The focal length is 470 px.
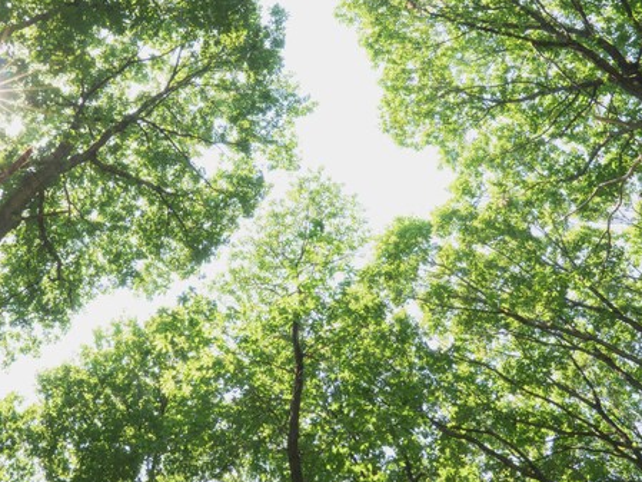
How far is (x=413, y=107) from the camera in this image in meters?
12.6

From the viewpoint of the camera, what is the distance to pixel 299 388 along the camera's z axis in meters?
11.4

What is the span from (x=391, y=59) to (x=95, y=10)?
7.35 metres

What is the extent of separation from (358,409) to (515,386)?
4.25 metres

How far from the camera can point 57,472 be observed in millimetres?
16169

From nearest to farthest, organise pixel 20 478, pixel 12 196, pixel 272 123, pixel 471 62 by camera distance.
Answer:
pixel 12 196 → pixel 471 62 → pixel 272 123 → pixel 20 478

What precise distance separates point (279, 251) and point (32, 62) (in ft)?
26.7

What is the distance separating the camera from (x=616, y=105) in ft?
39.2

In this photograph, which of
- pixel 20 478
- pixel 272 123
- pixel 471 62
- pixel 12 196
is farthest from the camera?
pixel 20 478

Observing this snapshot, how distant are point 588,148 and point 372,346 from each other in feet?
25.2

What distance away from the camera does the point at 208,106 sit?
578 inches

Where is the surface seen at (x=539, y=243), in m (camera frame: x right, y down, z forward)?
(6.34, 0.04, 13.93)

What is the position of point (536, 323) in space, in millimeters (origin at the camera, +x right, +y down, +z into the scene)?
(4983, 1882, 11252)

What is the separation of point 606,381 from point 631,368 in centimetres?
197

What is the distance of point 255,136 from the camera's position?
48.2 feet

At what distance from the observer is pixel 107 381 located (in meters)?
17.5

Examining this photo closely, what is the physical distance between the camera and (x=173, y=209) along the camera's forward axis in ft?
46.4

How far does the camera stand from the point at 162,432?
11.9m

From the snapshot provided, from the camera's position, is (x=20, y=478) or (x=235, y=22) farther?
(x=20, y=478)

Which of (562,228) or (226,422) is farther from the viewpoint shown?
(562,228)

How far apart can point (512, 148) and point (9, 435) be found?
19517 mm

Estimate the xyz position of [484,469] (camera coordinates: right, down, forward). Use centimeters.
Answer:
(412, 576, 1262)

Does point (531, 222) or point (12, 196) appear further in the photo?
point (531, 222)
